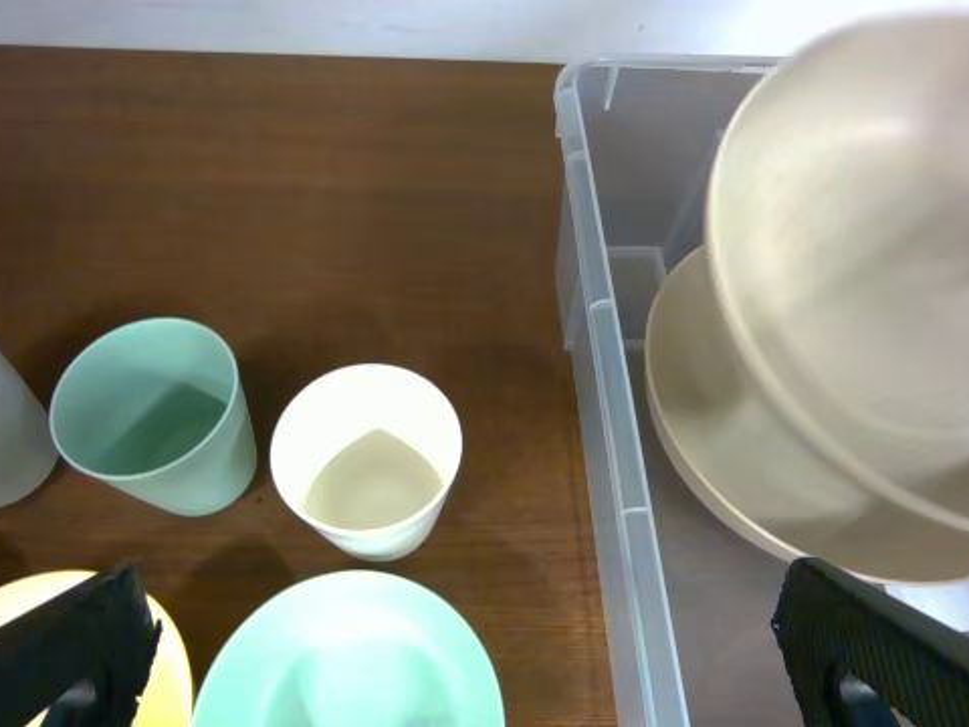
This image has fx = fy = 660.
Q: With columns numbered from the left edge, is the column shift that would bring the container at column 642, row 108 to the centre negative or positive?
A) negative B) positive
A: A
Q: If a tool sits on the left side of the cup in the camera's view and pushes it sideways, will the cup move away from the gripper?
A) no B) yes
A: A
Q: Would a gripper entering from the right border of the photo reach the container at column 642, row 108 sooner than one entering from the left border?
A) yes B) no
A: A
